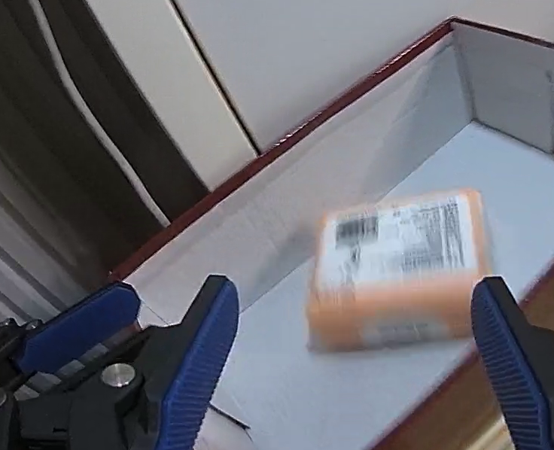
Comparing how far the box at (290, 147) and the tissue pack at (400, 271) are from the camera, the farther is the box.
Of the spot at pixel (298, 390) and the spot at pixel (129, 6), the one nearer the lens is the spot at pixel (129, 6).
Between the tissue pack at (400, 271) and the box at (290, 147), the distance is 10.3 centimetres.
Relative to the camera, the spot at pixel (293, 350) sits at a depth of 29.9 centimetres.
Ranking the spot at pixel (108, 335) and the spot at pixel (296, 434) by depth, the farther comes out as the spot at pixel (296, 434).
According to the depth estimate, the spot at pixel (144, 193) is 28.6 centimetres from the camera.
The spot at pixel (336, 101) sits 28.9 centimetres from the camera.
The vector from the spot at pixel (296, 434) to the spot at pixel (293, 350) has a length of 5.9 centimetres.
